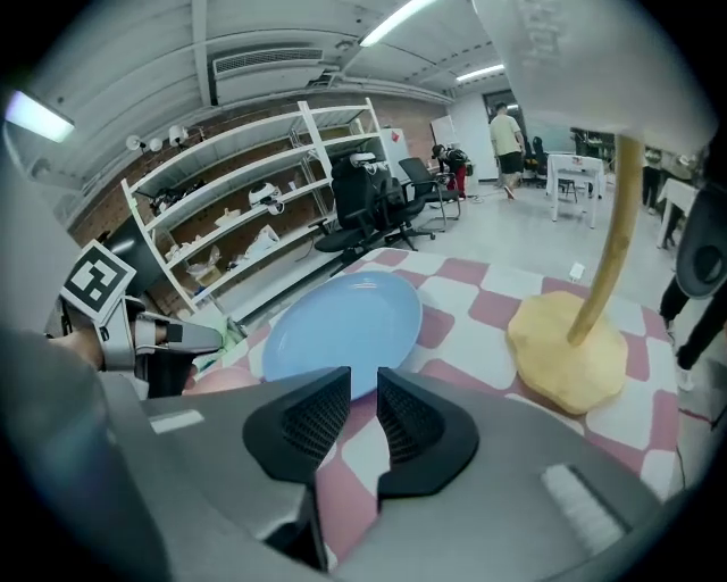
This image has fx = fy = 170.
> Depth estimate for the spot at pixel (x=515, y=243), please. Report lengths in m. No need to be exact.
1.3
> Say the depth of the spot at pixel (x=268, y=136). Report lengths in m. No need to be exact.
1.5
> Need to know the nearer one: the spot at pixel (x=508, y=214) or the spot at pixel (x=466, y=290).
spot at pixel (x=466, y=290)
